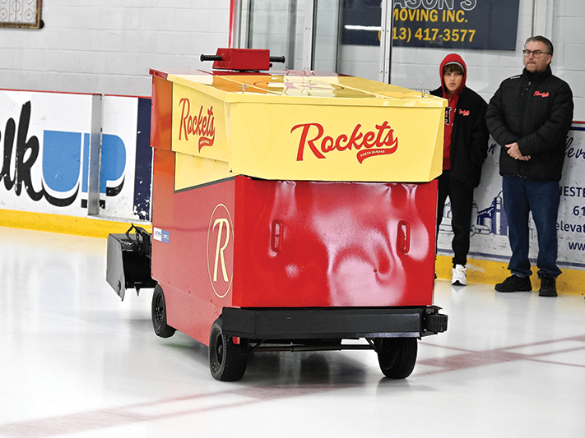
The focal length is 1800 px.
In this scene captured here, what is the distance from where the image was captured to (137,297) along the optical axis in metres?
11.3

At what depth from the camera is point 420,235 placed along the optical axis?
7448 mm

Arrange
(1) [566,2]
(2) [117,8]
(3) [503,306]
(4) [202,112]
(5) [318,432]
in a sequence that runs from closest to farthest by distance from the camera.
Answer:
(5) [318,432] < (4) [202,112] < (3) [503,306] < (1) [566,2] < (2) [117,8]

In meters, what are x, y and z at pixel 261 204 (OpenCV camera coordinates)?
(-0.12, -0.06, 7.07)

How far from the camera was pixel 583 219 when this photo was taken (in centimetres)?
1299

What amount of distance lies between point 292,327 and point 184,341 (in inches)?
76.5

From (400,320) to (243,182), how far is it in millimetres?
899

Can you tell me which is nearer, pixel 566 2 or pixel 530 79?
pixel 530 79

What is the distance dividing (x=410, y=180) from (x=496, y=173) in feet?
21.3

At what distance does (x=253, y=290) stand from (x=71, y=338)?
1959 mm

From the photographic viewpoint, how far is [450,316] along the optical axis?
1086 centimetres

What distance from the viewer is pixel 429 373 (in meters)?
8.03

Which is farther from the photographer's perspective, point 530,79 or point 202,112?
point 530,79

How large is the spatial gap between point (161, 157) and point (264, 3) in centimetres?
785

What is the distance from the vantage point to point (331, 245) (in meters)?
7.26

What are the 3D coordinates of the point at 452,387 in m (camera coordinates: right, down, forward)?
(0.67, 0.71, 7.55)

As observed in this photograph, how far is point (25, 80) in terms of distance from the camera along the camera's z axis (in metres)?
21.8

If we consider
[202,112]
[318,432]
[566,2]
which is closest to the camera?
[318,432]

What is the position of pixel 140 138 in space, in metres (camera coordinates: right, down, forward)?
(-1.40, -0.74, 16.58)

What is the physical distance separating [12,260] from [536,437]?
7.87 meters

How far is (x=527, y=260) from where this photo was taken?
13.0m

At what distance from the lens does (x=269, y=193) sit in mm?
7081

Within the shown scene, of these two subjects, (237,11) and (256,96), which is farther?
(237,11)
